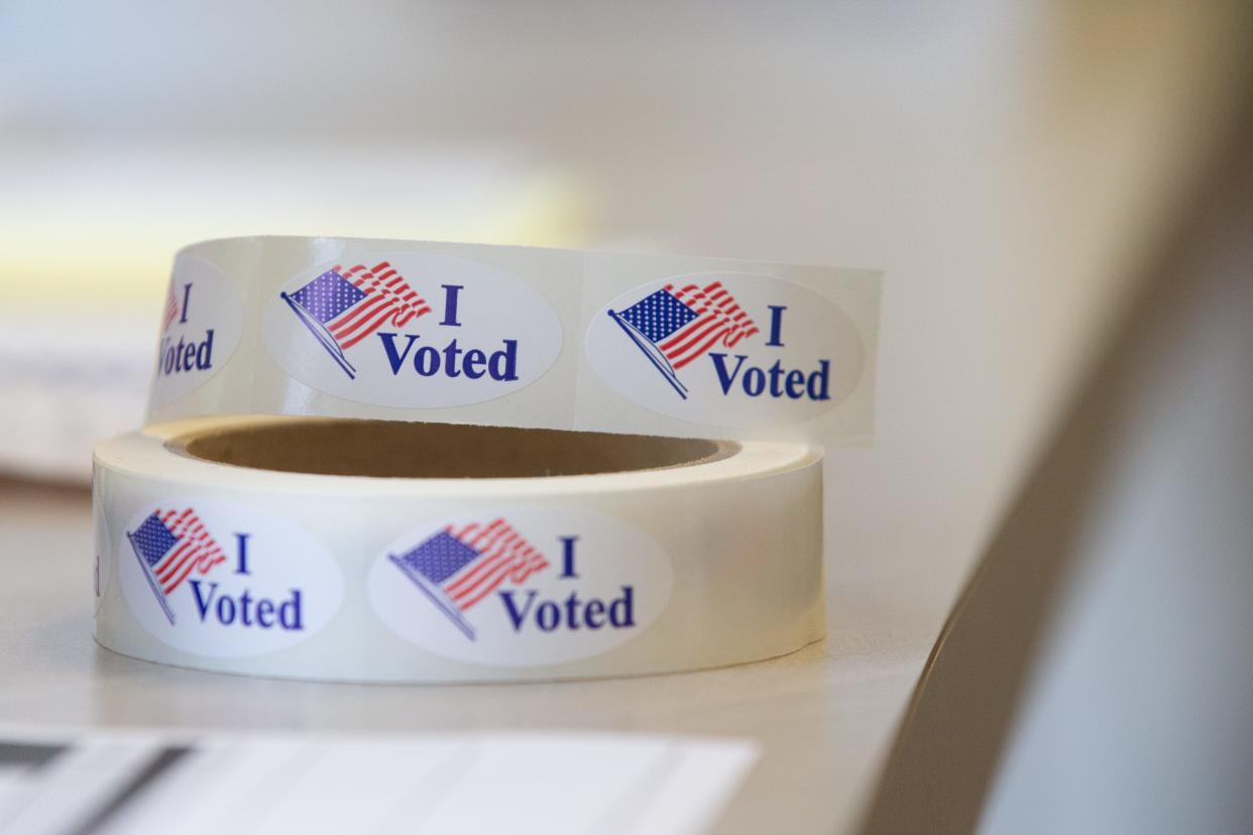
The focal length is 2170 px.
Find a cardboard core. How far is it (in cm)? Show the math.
Location: (440, 449)
Edge pixels: (169, 444), (730, 454)
Span in pixels = sqrt((730 - 169)^2 + (454 - 444)^2) = 561 px
True span ≈ 9.5 cm
Distance = focal length * true span / span in pixels = 2170 * 9.5 / 561 = 36.7 cm
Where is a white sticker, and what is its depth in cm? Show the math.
Location: (522, 586)
Edge pixels: (368, 591), (669, 581)
Span in pixels = sqrt((669 - 368)^2 + (591 - 581)^2) = 301 px
True span ≈ 3.9 cm
Distance = focal length * true span / span in pixels = 2170 * 3.9 / 301 = 28.1 cm
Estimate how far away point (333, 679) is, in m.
0.285
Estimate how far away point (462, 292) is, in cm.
31.1
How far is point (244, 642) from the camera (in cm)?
28.9
